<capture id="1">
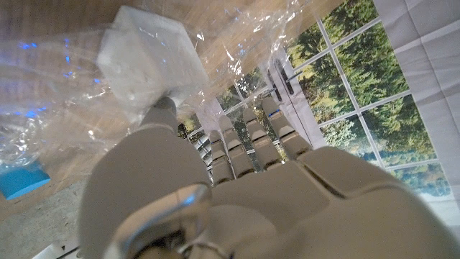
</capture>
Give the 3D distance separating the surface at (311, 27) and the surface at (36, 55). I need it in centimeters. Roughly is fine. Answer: Approx. 60 centimeters
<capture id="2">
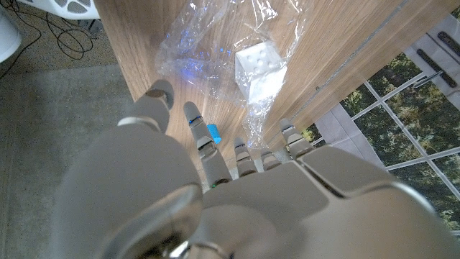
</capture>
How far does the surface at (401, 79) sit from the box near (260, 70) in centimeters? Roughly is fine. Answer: Approx. 58 centimeters
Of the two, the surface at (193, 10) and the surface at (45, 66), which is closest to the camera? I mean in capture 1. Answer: The surface at (45, 66)
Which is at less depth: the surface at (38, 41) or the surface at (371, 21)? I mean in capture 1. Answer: The surface at (38, 41)
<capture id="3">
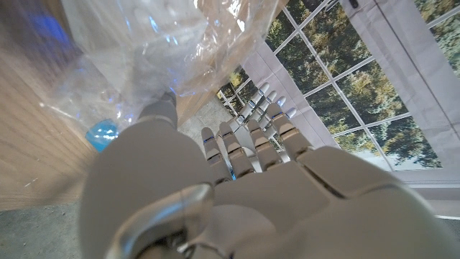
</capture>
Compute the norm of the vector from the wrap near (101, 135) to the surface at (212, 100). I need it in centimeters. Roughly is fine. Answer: Approx. 79 centimeters
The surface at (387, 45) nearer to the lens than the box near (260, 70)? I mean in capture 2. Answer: No
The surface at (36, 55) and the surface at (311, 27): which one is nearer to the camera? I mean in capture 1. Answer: The surface at (36, 55)
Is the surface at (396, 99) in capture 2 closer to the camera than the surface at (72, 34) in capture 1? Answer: No
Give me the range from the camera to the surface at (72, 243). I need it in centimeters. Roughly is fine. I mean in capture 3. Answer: Approx. 57 centimeters
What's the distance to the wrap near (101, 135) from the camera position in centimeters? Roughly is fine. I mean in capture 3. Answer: Approx. 21 centimeters
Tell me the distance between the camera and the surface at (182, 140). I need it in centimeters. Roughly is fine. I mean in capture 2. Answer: Approx. 39 centimeters
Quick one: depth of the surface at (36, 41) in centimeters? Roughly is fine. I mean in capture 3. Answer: Approx. 9 centimeters
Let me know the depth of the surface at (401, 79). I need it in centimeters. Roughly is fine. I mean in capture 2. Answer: Approx. 49 centimeters
